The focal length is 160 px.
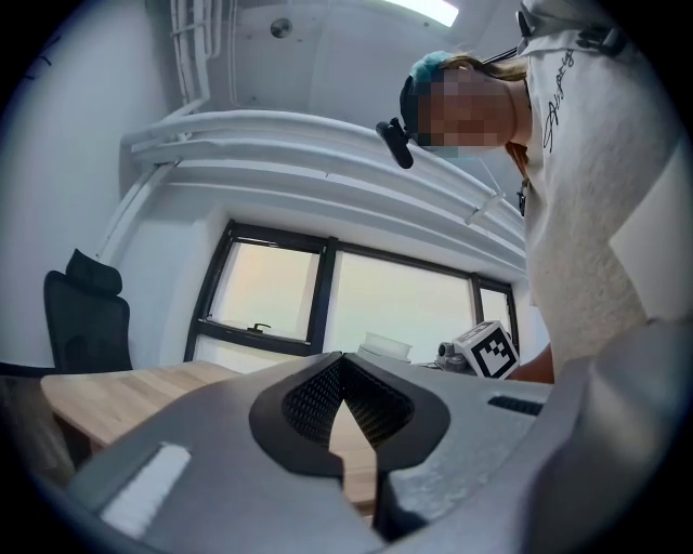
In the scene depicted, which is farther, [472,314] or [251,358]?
[472,314]

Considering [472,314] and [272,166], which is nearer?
[272,166]

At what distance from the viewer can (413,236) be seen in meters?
1.247

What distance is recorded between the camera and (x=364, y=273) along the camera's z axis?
4.674ft

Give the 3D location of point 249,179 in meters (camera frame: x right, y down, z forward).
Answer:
(-0.741, -0.735, 1.086)

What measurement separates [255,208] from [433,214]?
1.448m

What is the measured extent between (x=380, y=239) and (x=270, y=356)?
48.06 inches

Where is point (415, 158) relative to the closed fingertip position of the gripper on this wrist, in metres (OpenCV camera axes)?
(0.415, -0.732, 0.707)

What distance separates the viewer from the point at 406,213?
1303 millimetres

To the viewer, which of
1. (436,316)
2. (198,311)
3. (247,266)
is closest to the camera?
(198,311)

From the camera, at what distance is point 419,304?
142.3 cm

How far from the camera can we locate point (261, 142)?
2.700 ft

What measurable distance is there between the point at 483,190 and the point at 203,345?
2321mm

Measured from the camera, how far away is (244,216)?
1205 mm

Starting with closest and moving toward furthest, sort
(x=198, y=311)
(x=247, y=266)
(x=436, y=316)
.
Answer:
(x=198, y=311)
(x=247, y=266)
(x=436, y=316)

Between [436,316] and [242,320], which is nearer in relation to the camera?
[242,320]

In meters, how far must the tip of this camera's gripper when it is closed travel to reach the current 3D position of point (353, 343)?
1.192

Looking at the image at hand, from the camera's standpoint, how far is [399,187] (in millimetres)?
1035

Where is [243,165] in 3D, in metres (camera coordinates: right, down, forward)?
(-0.760, -0.812, 0.994)

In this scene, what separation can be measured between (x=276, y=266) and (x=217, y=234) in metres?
0.548

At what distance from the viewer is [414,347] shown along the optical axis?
1.267 metres

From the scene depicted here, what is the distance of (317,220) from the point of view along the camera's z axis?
3.865 ft

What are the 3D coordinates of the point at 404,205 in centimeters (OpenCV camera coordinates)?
(48.8, -54.6, 123.0)

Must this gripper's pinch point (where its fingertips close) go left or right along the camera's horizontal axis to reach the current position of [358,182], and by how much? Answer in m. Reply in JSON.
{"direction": "right", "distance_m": 0.101}

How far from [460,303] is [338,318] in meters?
1.324

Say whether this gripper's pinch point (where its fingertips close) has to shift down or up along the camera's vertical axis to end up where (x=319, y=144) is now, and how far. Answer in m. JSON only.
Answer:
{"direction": "up", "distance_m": 0.870}

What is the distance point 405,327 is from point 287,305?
0.986 meters
